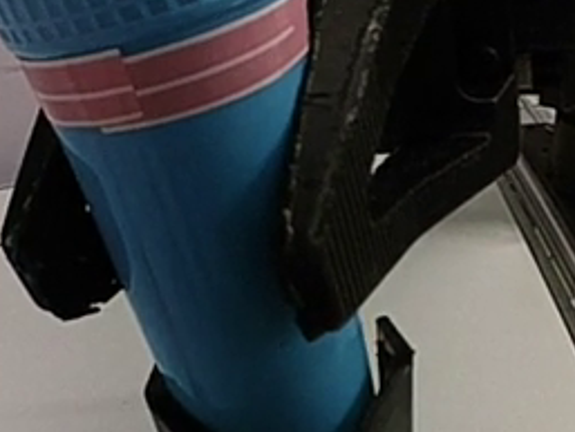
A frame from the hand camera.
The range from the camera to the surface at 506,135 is 140 mm.
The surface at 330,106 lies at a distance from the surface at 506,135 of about 62 mm.
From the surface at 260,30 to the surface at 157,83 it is 12 mm.
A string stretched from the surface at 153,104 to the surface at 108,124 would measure 6 mm.
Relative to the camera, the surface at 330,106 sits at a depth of 89 mm.
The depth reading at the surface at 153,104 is 79 mm.
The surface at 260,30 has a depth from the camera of 80 mm.
